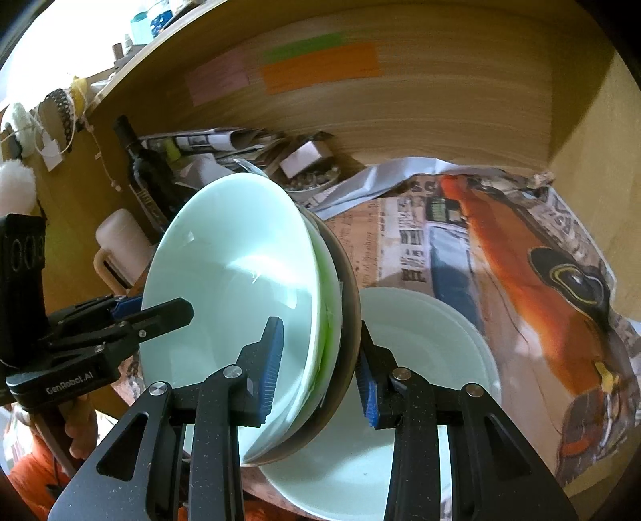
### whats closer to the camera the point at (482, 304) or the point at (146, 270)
the point at (482, 304)

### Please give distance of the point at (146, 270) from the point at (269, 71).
about 16.4 inches

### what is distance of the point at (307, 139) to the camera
about 15.0 inches

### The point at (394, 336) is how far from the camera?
about 7.3 inches

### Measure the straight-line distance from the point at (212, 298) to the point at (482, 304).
about 9.7 inches

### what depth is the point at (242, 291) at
about 6.3 inches

